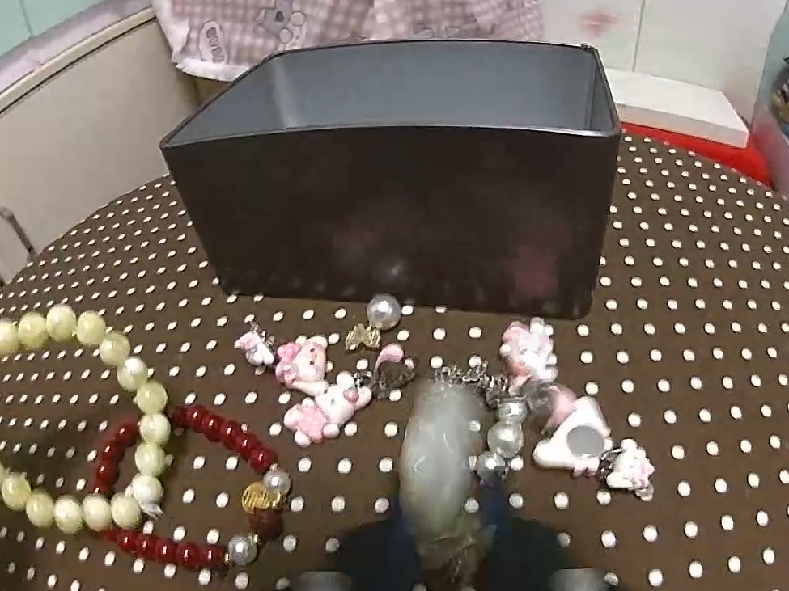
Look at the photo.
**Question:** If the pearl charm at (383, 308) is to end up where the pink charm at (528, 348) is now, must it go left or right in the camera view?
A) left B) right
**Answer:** B

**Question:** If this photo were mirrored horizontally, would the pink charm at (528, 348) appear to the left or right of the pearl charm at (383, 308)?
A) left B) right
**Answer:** A

